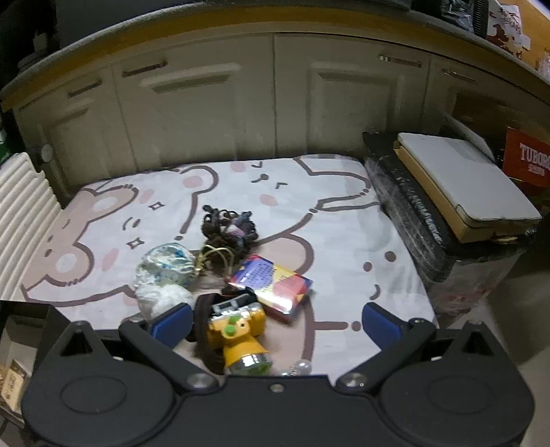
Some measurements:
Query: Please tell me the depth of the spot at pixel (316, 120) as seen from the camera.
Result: ~54.2 cm
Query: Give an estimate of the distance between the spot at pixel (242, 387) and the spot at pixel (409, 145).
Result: ~45.4 cm
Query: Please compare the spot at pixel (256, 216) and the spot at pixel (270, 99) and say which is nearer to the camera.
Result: the spot at pixel (256, 216)
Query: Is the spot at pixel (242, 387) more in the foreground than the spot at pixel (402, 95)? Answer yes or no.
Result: yes
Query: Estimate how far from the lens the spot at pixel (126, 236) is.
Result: ~41.4 cm
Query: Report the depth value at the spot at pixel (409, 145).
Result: ~39.6 cm
